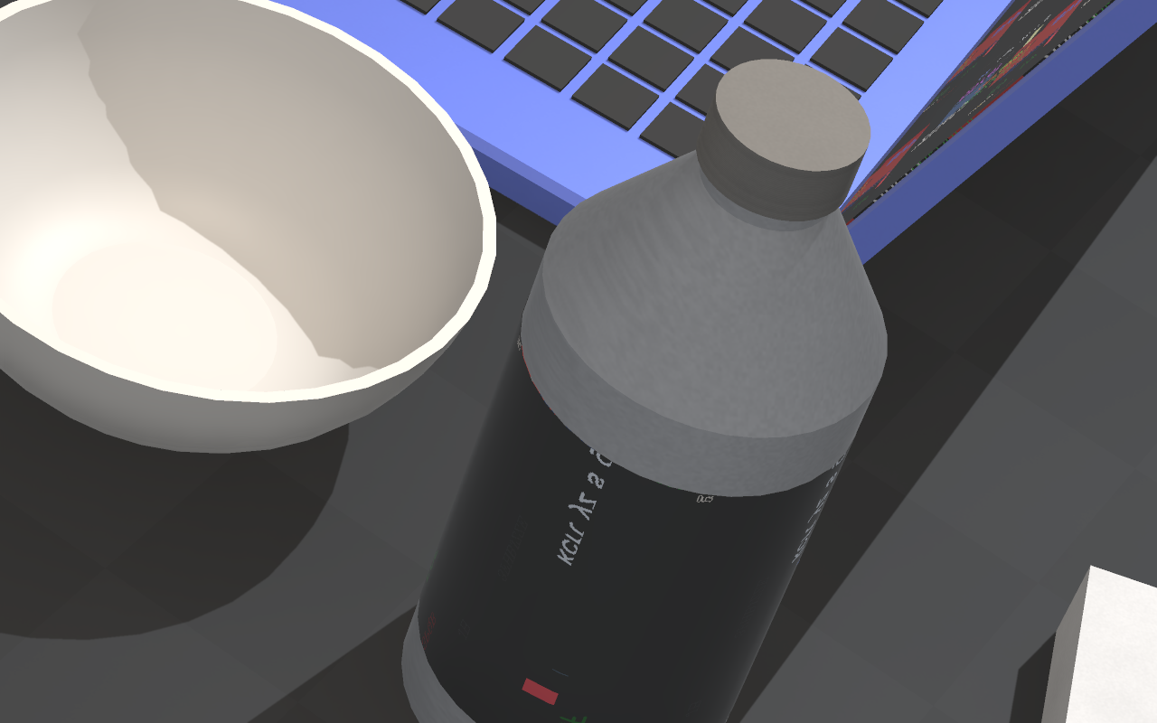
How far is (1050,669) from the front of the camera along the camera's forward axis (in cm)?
95.5

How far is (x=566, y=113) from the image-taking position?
1025mm

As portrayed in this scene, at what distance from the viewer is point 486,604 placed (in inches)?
33.98

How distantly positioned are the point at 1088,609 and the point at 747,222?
177 mm

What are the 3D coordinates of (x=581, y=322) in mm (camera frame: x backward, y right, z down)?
(-816, 1, -7)

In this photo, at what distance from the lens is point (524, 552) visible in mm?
848

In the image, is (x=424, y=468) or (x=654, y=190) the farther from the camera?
(x=424, y=468)

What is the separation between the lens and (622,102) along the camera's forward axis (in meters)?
1.031

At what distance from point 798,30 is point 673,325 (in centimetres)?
27.4

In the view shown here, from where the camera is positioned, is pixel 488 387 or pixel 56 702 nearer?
pixel 56 702

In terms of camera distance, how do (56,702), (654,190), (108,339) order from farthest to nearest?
(108,339) > (56,702) > (654,190)

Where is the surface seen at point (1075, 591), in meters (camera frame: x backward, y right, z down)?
(-0.975, 0.112, 0.052)

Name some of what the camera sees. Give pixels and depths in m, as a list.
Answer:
- bowl (224, 220): 0.977 m

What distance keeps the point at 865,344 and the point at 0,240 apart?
0.220m

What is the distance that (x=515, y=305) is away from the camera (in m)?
0.992

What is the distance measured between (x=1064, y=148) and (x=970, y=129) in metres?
0.150

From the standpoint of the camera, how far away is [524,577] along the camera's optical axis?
0.851 meters

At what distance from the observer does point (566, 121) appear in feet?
3.356
